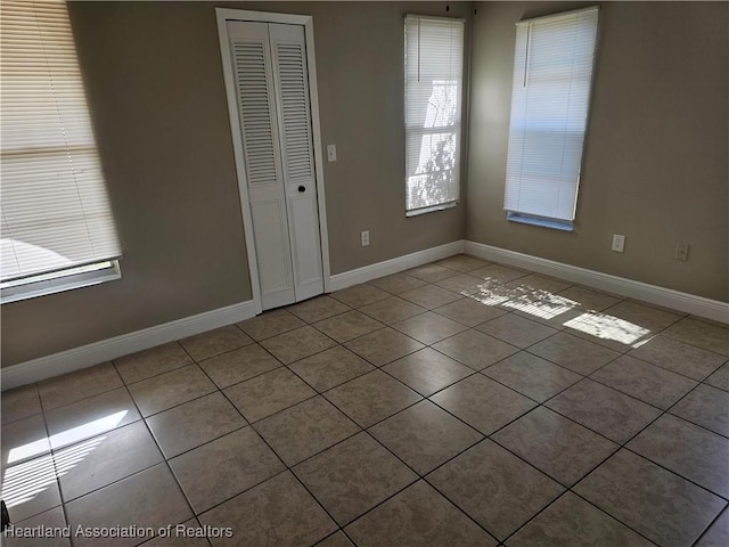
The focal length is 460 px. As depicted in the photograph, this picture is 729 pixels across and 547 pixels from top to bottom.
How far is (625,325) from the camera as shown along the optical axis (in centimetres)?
305

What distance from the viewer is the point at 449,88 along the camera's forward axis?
13.2ft

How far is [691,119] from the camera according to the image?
9.51 ft

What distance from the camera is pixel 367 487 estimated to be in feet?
6.04

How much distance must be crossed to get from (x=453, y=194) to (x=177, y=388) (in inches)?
117

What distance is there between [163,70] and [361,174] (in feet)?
5.27

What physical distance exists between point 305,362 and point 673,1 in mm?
3168

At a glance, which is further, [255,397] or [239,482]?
[255,397]

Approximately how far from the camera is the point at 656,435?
2051 mm

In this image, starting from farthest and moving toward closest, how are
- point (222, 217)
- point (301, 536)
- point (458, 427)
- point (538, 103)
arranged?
point (538, 103) → point (222, 217) → point (458, 427) → point (301, 536)

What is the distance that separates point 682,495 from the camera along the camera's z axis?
1737 millimetres

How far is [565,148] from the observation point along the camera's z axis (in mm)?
3562

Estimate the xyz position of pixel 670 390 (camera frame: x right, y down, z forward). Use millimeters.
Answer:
(1576, 602, 2359)

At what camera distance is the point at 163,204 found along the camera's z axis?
9.35ft

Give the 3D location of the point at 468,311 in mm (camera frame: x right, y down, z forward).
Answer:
(764, 280, 3355)

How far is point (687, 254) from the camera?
3119 mm

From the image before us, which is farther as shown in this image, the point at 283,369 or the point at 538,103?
the point at 538,103

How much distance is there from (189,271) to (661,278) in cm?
330

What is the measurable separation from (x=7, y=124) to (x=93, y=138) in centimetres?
38

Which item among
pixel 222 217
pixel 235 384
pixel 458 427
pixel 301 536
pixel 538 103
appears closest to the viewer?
pixel 301 536

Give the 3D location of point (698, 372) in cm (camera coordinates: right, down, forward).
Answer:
(183, 54, 250)

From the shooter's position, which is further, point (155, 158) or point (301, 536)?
point (155, 158)

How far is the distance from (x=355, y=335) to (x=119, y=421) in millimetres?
1449
